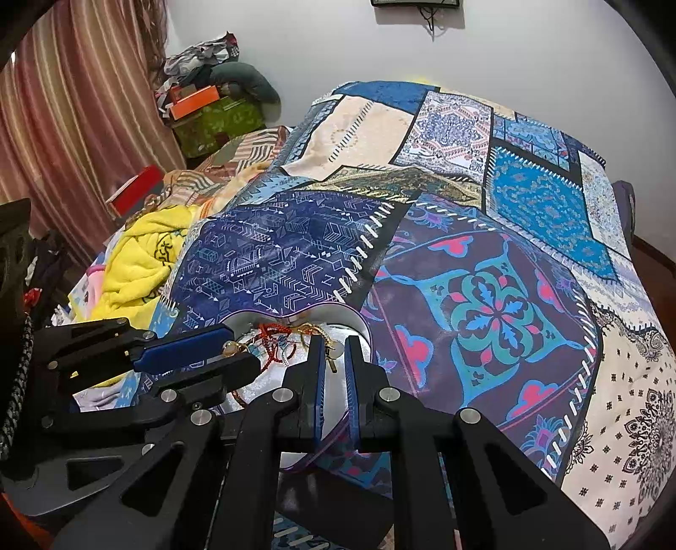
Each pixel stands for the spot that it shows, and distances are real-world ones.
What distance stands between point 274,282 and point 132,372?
173 mm

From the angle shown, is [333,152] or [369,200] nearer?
[369,200]

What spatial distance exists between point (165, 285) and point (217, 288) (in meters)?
0.144

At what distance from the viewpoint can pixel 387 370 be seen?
0.156m

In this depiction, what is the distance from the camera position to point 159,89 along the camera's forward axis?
3.894 ft

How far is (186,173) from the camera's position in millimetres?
801

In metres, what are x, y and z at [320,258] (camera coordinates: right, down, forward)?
(-0.008, -0.017, 0.211)

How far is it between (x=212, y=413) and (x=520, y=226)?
35.0 centimetres

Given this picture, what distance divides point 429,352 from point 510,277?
0.293 feet

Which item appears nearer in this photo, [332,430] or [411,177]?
[332,430]

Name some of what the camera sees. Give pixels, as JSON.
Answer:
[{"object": "small gold ring", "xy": [332, 362]}, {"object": "striped curtain", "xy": [72, 114]}]

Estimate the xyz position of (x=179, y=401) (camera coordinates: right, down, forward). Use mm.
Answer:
(-58, 47, 81)

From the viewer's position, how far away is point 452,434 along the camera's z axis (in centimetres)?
6.1

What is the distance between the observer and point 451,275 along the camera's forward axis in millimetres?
170

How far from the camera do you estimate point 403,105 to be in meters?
0.476

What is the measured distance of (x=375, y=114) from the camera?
1.548ft

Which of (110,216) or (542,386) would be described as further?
(110,216)

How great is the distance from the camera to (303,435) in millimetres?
66
